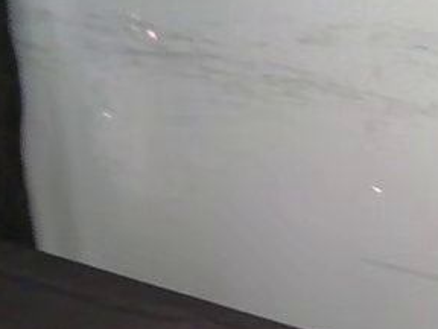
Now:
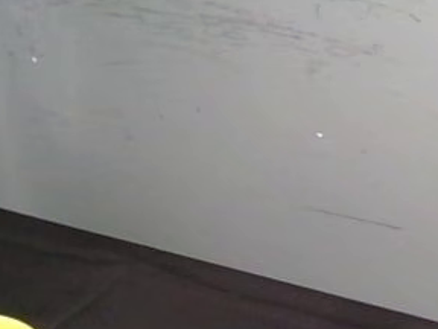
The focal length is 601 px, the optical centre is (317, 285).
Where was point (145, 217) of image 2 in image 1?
[205, 263]
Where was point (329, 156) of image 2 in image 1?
[386, 210]
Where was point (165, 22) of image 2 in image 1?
[230, 82]
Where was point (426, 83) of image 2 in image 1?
out of view
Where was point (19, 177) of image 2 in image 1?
[87, 223]
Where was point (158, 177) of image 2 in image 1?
[219, 226]
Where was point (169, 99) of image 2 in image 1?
[232, 154]
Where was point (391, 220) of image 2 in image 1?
out of view
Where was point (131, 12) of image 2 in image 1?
[199, 73]
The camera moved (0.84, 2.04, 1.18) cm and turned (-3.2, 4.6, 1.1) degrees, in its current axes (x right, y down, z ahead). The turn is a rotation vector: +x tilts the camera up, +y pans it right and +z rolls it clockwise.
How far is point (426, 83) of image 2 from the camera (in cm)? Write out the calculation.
Match in image 1: out of view, so can't triangulate
Depth ~ 60.4 cm
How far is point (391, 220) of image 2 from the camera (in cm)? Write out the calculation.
Match in image 1: out of view, so can't triangulate
Depth ~ 68.1 cm
